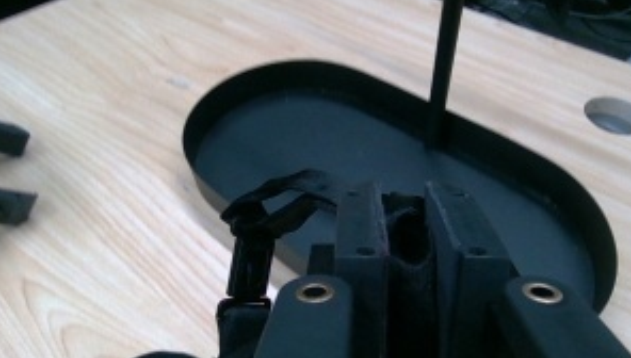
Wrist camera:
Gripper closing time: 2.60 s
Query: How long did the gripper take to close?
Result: 2.60 s
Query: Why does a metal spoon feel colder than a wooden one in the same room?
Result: Metal conducts heat away from your hand faster than wood does.
Query: Looking at this photo, what's the depth of the tray at (233, 109)?
Result: 379 mm.
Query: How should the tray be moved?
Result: Keep it level and lift it steadily
Query: What's the depth of the point at (352, 297) in this frame?
Result: 71 mm.
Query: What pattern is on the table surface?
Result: Light wood grain
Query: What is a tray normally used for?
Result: Holding or carrying items
